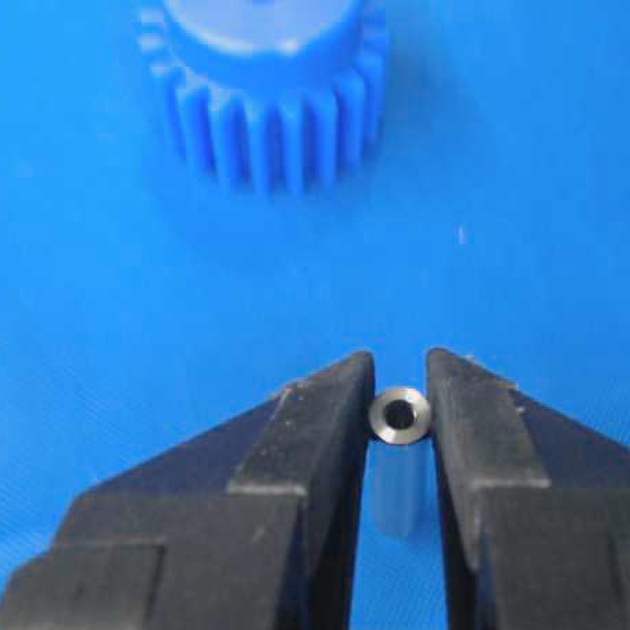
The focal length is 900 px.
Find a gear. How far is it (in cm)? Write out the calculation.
Location: (267, 86)
Endpoints: (154, 96), (383, 96)
Apparent span = 383 - 154 = 229 px
Actual span ≈ 5.8 cm
Depth = focal length · actual span / apparent span = 900 · 5.8 / 229 = 22.8 cm
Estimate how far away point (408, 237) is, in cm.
24.0
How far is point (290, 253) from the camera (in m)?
0.234
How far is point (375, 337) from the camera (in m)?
0.224
